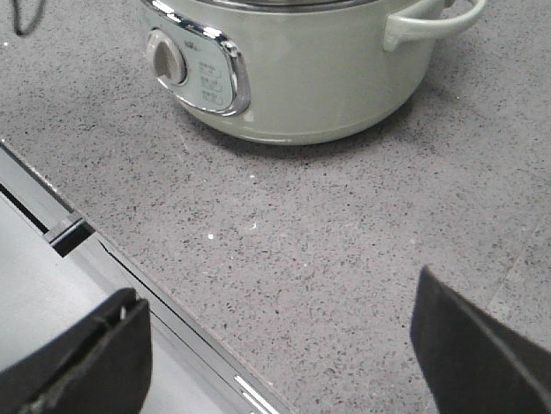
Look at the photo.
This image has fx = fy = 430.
(1) How far apart are the surface at (160, 152) and the surface at (501, 380) in real space, point to point (cm)?
Solution: 33.6 centimeters.
(2) Quick one: depth of the pot at pixel (318, 73) (cm)? If something is missing from the image, reply N/A.
Solution: 28.6 centimeters.
